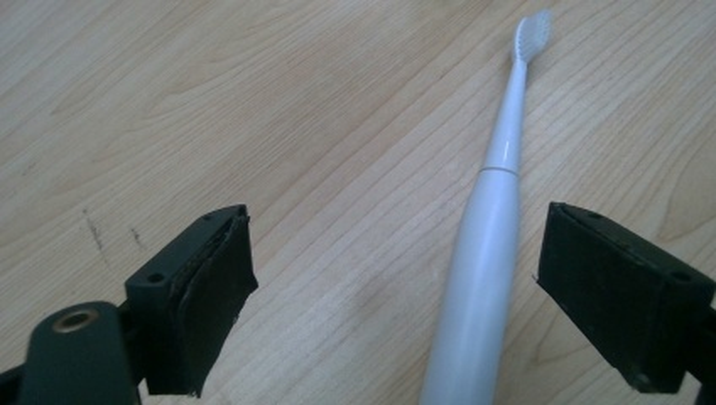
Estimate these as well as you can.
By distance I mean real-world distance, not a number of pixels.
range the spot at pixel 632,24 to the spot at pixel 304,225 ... 7.3 inches
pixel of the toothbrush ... 485,253
